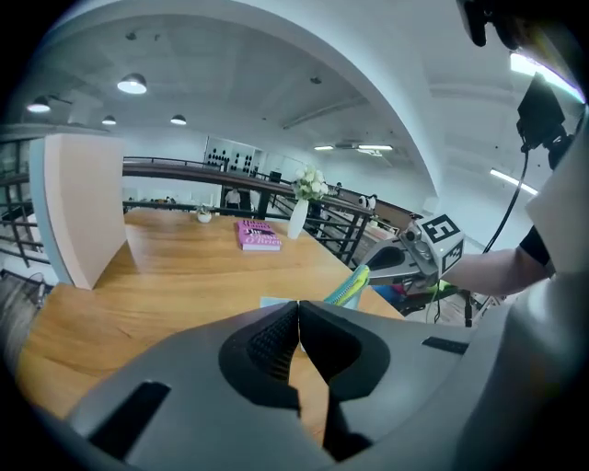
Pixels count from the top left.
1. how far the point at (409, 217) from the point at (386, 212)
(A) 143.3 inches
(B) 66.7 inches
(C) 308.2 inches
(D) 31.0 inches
D
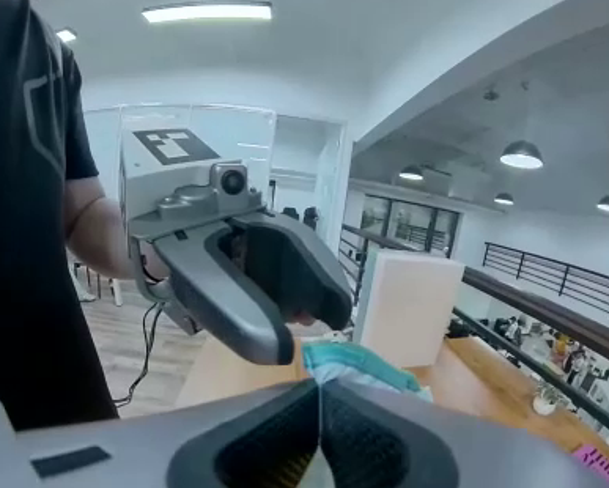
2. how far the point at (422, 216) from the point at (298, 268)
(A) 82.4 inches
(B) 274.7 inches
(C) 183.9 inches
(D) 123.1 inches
B
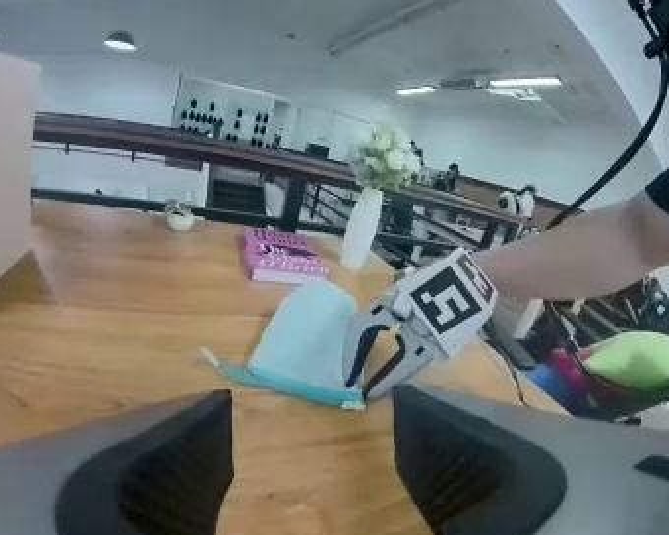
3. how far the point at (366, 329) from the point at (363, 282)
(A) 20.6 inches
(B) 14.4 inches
B
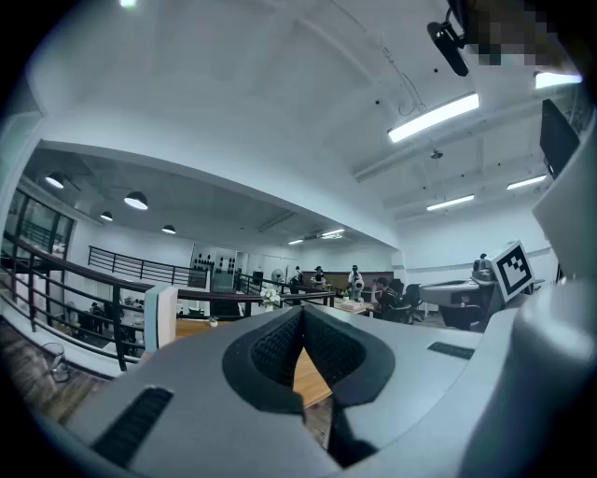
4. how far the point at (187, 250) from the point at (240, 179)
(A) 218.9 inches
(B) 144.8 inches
A
